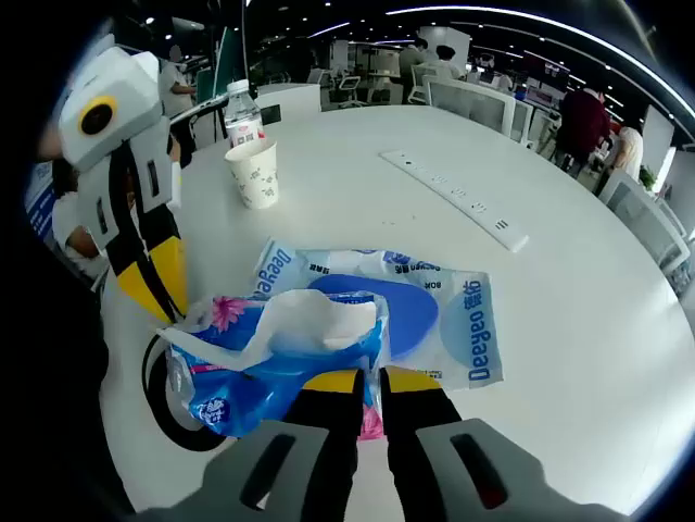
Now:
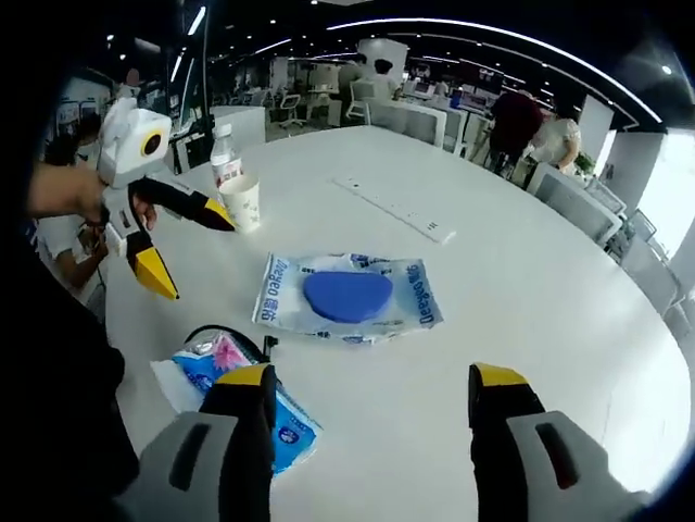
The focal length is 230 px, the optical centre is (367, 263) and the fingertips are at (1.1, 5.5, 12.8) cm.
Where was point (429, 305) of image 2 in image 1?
[487, 352]
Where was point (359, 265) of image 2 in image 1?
[395, 270]
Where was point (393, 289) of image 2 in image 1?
[439, 316]
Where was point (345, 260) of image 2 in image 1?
[376, 260]
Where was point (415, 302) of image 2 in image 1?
[468, 343]
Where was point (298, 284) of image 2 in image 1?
[300, 288]
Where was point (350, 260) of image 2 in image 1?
[382, 260]
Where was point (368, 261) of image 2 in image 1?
[409, 265]
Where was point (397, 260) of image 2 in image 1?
[452, 270]
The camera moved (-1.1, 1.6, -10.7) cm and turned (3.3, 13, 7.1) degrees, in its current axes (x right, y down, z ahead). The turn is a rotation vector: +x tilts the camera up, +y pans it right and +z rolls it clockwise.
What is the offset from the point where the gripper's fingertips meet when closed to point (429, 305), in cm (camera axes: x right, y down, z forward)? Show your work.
In image 1: (487, 352)
Lens distortion: too large to triangulate
Depth by eye ≈ 26.7 cm
Right of the camera ≈ 7.5 cm
Down from the camera ≈ 5.0 cm
Offset = (right, down, depth) - fingertips = (7.5, 5.0, 26.7) - (1.1, 5.5, 12.8) = (6.4, -0.5, 13.9) cm
Between the fingers? no
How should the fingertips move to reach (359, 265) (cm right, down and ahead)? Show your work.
In image 1: (395, 270)
Lens distortion: small
Corrected for the turn = (395, 270) rotated by (-3.3, -13, -7.1) degrees = (344, 283)
Shift in y = 283 - 265 = 18 px
Pixels from centre = 283 - 263 = 20 px
Depth = (focal length * move down - pixels from centre * move ahead) / shift = (230 * 1.6 - 20 * (-10.7)) / 18 = (368 - (-214)) / 18 = 582 / 18 = 32.3 cm
Right of the camera = (x - centre x) * depth / focal length = (359 - 367) * 32.3 / 230 = -1.1 cm
Down from the camera = (y - centre y) * depth / focal length = (265 - 263) * 32.3 / 230 = 0.3 cm
Offset = (right, down, depth) - fingertips = (-1.1, 0.3, 32.3) - (1.1, 5.5, 12.8) = (-2.2, -5.2, 19.5) cm
Between the fingers? no
